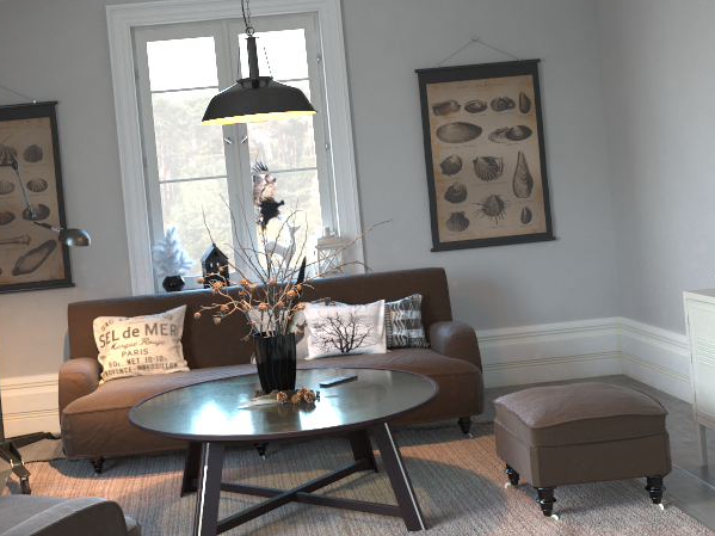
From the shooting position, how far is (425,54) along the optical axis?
21.6ft

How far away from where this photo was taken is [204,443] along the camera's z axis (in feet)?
13.3

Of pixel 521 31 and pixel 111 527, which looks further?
pixel 521 31

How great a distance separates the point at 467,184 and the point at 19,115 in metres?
2.78

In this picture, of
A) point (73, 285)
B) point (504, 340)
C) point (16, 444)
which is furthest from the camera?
point (504, 340)

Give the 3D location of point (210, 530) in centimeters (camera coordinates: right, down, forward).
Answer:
(-55, 98, 402)

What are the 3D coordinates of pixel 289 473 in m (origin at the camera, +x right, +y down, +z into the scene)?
(-0.33, 0.97, 5.08)

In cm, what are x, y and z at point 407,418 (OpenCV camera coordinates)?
(24, 74, 534)

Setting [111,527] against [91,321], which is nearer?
[111,527]

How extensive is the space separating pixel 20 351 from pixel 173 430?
269cm

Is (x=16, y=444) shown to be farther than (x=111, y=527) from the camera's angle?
Yes

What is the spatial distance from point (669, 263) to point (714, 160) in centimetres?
84

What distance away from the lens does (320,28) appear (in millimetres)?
6462

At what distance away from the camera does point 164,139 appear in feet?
21.1

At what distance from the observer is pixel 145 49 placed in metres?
6.36

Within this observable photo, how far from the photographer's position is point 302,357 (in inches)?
226

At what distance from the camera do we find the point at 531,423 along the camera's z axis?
4138mm

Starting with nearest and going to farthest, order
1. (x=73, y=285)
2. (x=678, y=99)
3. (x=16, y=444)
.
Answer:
(x=16, y=444) → (x=678, y=99) → (x=73, y=285)

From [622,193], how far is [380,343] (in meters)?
1.96

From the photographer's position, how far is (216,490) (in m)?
4.04

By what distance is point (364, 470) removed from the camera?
504 centimetres

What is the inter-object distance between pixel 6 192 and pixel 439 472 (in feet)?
10.2

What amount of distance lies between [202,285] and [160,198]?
60 centimetres
